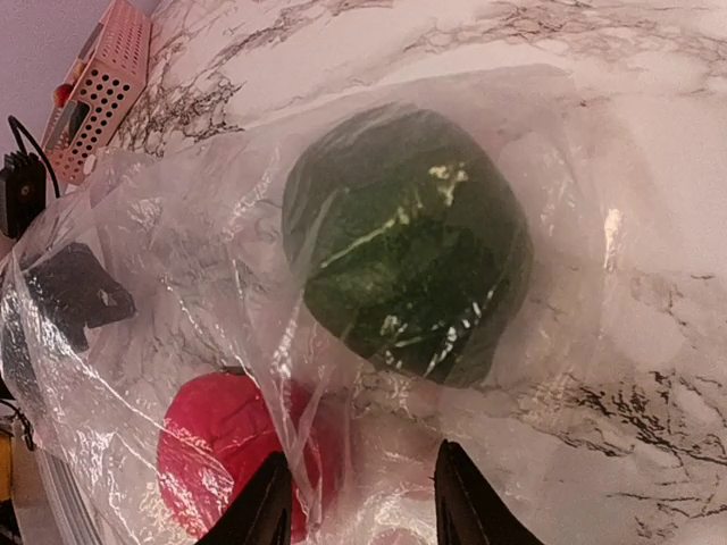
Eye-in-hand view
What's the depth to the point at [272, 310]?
~0.180 m
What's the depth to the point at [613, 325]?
~0.100 m
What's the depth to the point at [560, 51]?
~0.125 m
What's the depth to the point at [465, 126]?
~0.144 m
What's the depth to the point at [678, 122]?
~0.095 m
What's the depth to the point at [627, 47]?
~0.109 m
